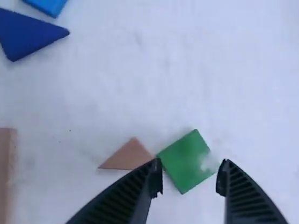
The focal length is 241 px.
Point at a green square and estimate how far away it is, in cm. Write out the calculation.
Location: (185, 160)
Endpoints: (168, 175), (209, 147)
Size in the image = sqrt((209 - 168)^2 + (175 - 147)^2) = 50 px
Physical size: about 3.6 cm
Distance from the camera = focal length * physical size / size in the image = 241 * 3.6 / 50 = 17.4 cm
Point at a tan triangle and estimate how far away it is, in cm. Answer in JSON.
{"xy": [128, 155], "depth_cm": 17.6}
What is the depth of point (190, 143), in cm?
17.9
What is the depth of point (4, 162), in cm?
16.8
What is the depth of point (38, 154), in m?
0.177
